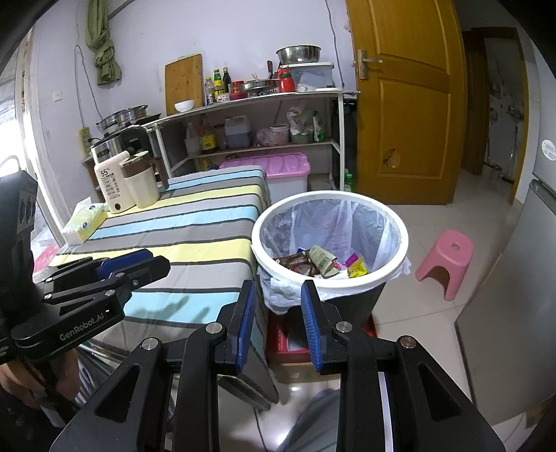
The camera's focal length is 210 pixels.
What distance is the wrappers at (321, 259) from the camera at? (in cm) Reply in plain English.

The wrappers at (321, 259) is at a depth of 31.4 cm.

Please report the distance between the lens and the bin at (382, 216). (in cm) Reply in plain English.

From the viewpoint of this photo, the bin at (382, 216) is 34.5 cm away.

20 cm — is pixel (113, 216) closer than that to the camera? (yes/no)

No.

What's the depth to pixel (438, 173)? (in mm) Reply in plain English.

Relative to the camera, pixel (438, 173) sits at a depth of 1106 mm.

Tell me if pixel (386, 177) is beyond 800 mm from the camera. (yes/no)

Yes.

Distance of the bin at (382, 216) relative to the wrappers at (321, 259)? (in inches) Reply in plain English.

Measured in 3D, the distance from the wrappers at (321, 259) to the bin at (382, 216) is 5.6 in.

